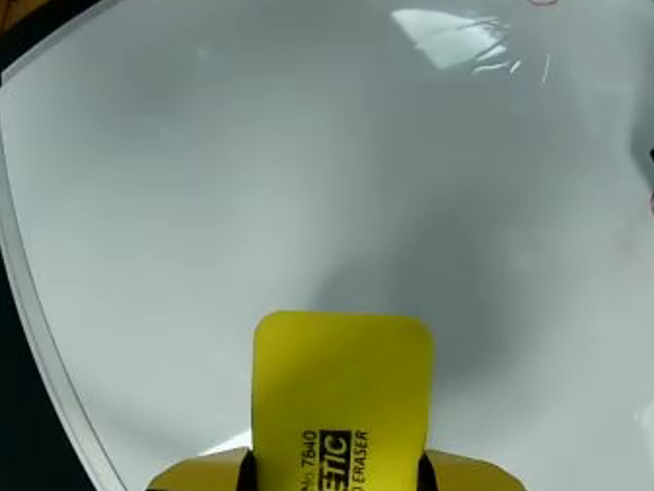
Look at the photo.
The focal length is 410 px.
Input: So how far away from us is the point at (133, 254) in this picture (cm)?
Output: 18 cm
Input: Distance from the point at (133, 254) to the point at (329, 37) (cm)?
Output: 15 cm
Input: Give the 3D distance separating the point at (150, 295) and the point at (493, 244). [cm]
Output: 16 cm
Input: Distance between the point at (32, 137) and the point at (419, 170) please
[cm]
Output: 23 cm
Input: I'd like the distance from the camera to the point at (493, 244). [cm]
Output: 18 cm
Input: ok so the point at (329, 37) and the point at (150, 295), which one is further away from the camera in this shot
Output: the point at (329, 37)
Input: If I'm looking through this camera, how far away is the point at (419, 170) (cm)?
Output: 19 cm
